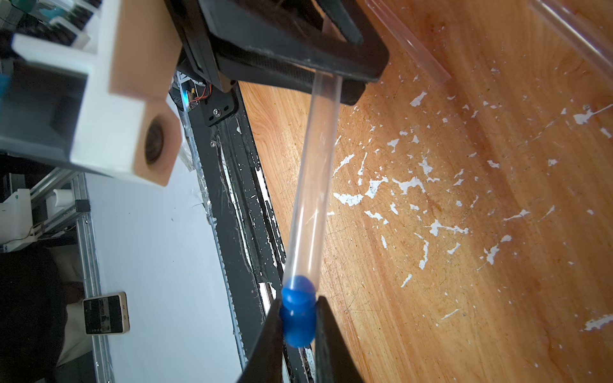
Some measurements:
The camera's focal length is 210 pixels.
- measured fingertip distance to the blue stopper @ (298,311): 0.016 meters
